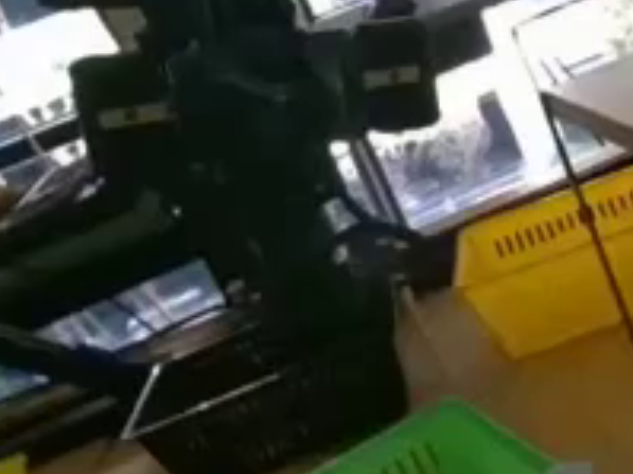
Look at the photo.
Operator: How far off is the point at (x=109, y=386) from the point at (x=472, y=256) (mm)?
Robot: Straight line: 288 millimetres.
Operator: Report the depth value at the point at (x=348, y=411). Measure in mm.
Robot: It's about 598 millimetres away.
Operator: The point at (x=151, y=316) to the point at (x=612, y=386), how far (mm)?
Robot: approx 655 millimetres
